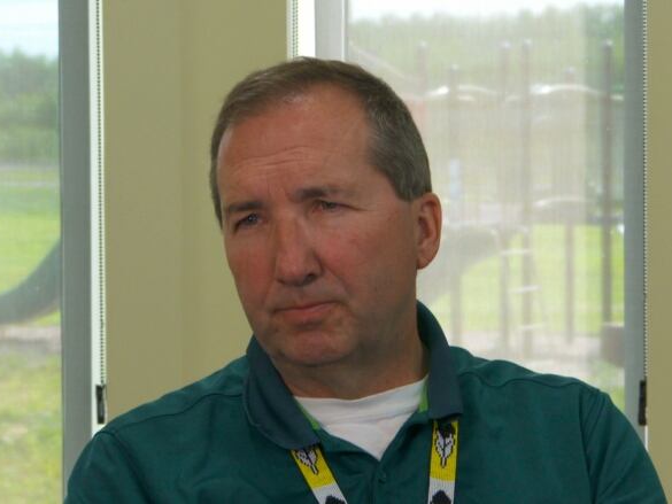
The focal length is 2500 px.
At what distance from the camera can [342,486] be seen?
3.35 meters

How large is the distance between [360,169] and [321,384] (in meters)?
0.34

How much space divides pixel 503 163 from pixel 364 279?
4034mm

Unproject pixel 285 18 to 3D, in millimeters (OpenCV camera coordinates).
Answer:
(-144, -666, 7135)

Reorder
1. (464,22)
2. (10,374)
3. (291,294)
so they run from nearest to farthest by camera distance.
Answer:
(291,294) < (10,374) < (464,22)

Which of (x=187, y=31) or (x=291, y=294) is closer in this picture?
(x=291, y=294)

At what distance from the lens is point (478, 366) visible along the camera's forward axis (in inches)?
148

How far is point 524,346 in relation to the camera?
7318mm

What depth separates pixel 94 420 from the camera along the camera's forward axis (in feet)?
22.4

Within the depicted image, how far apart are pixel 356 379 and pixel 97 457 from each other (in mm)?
403

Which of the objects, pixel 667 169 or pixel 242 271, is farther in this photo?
pixel 667 169

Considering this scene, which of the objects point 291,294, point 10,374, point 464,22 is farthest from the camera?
point 464,22

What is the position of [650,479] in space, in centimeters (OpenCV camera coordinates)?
(44, 32, 349)

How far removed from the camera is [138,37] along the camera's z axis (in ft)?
22.6

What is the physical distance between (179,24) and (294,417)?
12.5 ft

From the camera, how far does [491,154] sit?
735 centimetres

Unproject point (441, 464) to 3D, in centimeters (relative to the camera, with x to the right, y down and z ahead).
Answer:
(14, 29, 340)

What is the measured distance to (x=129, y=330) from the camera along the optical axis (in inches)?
271

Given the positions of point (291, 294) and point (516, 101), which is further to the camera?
point (516, 101)

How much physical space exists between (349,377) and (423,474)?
0.64 ft

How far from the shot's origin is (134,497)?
3290 mm

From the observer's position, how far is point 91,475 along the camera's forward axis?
10.9ft

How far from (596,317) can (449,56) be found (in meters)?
0.91
